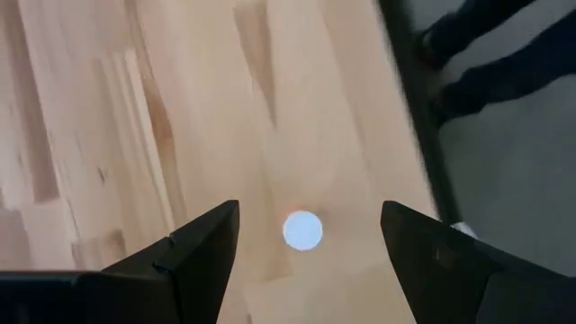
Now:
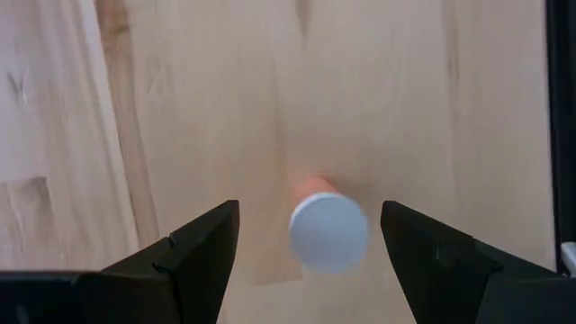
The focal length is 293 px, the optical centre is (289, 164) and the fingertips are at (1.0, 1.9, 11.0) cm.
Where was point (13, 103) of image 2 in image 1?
[101, 186]
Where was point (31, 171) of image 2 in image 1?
[111, 226]
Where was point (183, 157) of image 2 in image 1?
[210, 204]
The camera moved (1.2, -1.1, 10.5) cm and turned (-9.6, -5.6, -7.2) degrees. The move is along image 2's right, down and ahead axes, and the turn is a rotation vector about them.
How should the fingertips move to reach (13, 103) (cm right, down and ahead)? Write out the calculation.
Match in image 1: (101, 186)
Lens distortion: small
Corrected for the turn = (101, 186) rotated by (9.6, 5.6, 7.2) degrees = (140, 116)
Shift in x = 140 - 13 = 127 px
Pixels from centre = 140 - 289 = -149 px
Depth = (focal length * move right - pixels from centre * move ahead) / shift = (293 * 1.2 - (-149) * 10.5) / 127 = (351.6 - (-1564.5)) / 127 = 1916.1 / 127 = 15.1 cm
Right of the camera ~ -14.4 cm
Down from the camera ~ -3.1 cm
From the fingertips = (right, down, depth) - fingertips = (-14.4, -3.1, 15.1) - (1.0, 1.9, 11.0) = (-15.4, -5.0, 4.1) cm
Between the fingers? no
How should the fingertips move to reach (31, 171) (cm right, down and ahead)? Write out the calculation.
Match in image 1: (111, 226)
Lens distortion: small
Corrected for the turn = (111, 226) rotated by (9.6, 5.6, 7.2) degrees = (147, 155)
Shift in x = 147 - 31 = 116 px
Pixels from centre = 147 - 289 = -142 px
Depth = (focal length * move right - pixels from centre * move ahead) / shift = (293 * 1.2 - (-142) * 10.5) / 116 = (351.6 - (-1491)) / 116 = 1842.6 / 116 = 15.9 cm
Right of the camera ~ -14.3 cm
Down from the camera ~ 0.4 cm
From the fingertips = (right, down, depth) - fingertips = (-14.3, 0.4, 15.9) - (1.0, 1.9, 11.0) = (-15.3, -1.5, 4.9) cm
Between the fingers? no
